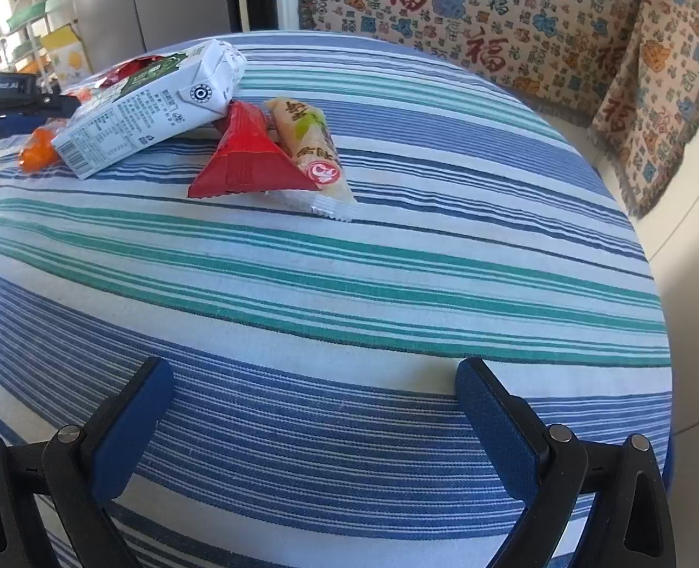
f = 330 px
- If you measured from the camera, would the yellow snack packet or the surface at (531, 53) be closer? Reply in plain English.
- Comparing how far the yellow snack packet and the surface at (531, 53) are from the camera, the nearer is the yellow snack packet.
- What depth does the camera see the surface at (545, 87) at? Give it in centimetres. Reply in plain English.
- The range from the camera to the surface at (545, 87) is 69.3 cm.
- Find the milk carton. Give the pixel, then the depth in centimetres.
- (155, 114), 13.9 cm
